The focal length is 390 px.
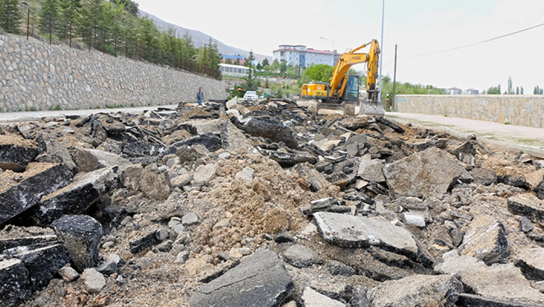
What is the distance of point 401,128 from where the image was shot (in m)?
10.4

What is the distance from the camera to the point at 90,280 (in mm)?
2591

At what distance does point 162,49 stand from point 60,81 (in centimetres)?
1822

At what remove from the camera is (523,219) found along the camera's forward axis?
4170 millimetres

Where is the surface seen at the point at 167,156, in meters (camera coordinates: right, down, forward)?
(-1.41, 0.04, 5.26)

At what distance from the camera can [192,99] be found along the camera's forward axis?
3760cm

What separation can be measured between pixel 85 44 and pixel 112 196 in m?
20.6

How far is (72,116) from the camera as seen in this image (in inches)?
398

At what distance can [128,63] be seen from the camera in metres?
24.6

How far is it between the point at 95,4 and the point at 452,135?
23.4 meters

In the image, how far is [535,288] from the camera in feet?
9.18

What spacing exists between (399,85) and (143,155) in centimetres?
5717

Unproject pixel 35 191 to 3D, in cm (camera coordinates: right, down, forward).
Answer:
(-198, 32, 327)

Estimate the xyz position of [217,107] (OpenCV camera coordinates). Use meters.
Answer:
(-1.69, -1.40, 11.94)

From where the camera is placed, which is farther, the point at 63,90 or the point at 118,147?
the point at 63,90

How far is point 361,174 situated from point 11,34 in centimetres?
1685

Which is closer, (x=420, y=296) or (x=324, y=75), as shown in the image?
(x=420, y=296)

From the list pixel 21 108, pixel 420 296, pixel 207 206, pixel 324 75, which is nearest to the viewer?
pixel 420 296

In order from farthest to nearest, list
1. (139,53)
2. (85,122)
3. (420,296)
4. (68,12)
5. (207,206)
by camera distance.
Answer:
(139,53) > (68,12) > (85,122) > (207,206) > (420,296)

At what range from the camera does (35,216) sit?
10.5 feet

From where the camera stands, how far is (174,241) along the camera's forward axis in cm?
334

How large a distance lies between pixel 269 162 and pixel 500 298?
3.02m
